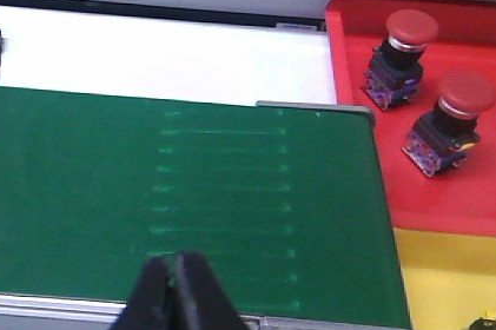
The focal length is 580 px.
If the hand sits mid-frame, which side of it, left or right, has more room to spare because of the yellow tray located at (458, 274)? Left.
Which side should I shove the yellow tray located at (458, 274) from, left or right, so it slides out of the frame across the more distant side edge? Right.
